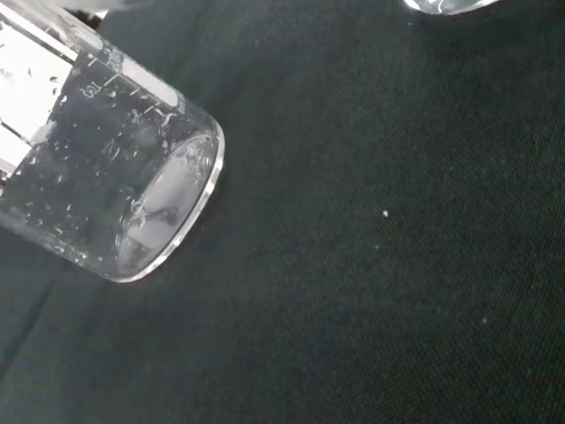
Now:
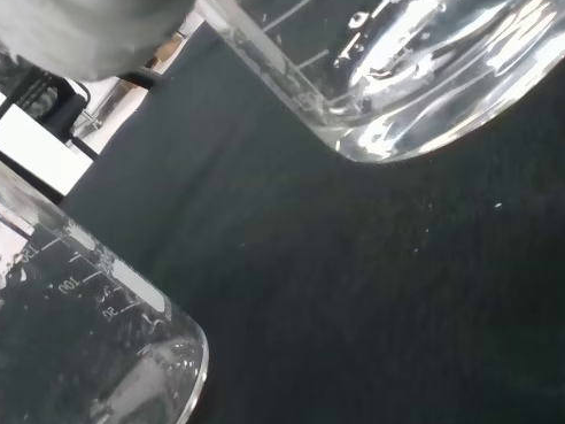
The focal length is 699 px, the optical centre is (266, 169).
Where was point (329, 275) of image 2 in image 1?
[331, 59]
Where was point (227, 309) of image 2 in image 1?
[242, 103]
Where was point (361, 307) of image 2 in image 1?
[357, 84]
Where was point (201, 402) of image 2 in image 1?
[218, 187]
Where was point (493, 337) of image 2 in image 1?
[471, 93]
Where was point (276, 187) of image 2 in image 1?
out of view
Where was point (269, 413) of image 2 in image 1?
[274, 186]
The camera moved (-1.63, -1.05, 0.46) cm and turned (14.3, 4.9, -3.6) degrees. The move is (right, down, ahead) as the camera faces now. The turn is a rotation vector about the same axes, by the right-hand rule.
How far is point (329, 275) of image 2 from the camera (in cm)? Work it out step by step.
Same point in image 1: (331, 59)
Lens distortion: small
With the camera's turn undone = (331, 59) rotated by (-14.3, -4.9, 3.6) degrees = (272, 237)
Shift in x = 272 - 329 = -57 px
Pixels from centre = 272 - 266 = 6 px
Depth = (focal length * move right - pixels from centre * move ahead) / shift = (699 * (-1.63) - 6 * 0.46) / (-57) = (-1139.37 - 2.76) / (-57) = -1142.13 / (-57) = 20.0 cm
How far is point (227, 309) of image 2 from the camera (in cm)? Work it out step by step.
Same point in image 1: (242, 103)
Lens distortion: small
With the camera's turn undone = (242, 103) rotated by (-14.3, -4.9, 3.6) degrees = (180, 275)
Shift in x = 180 - 227 = -47 px
Pixels from centre = 180 - 266 = -86 px
Depth = (focal length * move right - pixels from centre * move ahead) / shift = (699 * (-1.63) - (-86) * 0.46) / (-47) = (-1139.37 - (-39.56)) / (-47) = -1099.81 / (-47) = 23.4 cm
